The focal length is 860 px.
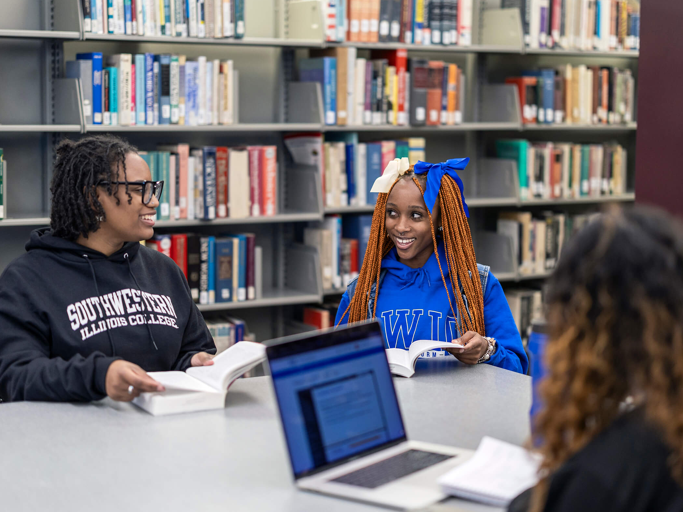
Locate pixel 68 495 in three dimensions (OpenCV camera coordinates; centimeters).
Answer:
(-42, 36, 131)

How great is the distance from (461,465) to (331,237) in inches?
102

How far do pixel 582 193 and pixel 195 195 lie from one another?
216 cm

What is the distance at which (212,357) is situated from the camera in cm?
209

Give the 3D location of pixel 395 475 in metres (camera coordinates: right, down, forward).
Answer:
(0.09, 0.35, 1.36)

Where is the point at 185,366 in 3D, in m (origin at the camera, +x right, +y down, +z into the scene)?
(-0.38, 0.27, 2.10)

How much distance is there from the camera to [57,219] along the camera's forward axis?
208cm

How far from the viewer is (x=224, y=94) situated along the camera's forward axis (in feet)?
11.9

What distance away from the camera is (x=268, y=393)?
74.3 inches

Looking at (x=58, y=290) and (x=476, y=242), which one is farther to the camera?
(x=476, y=242)

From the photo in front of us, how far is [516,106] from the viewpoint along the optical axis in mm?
4320

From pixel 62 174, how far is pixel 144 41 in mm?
1472

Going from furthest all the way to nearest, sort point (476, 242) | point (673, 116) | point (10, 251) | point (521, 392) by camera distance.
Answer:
point (476, 242) > point (10, 251) > point (673, 116) > point (521, 392)

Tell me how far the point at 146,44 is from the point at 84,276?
1.99 meters

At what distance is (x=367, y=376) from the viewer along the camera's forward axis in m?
1.42

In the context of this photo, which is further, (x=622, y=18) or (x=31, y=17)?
(x=622, y=18)

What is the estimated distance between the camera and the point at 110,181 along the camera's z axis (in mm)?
2080

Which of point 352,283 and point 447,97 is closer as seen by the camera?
point 352,283

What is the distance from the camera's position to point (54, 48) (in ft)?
11.5

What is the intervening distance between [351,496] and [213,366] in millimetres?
658

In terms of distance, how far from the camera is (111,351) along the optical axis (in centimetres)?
197

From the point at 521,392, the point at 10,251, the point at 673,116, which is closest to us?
the point at 521,392

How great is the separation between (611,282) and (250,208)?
2.91 metres
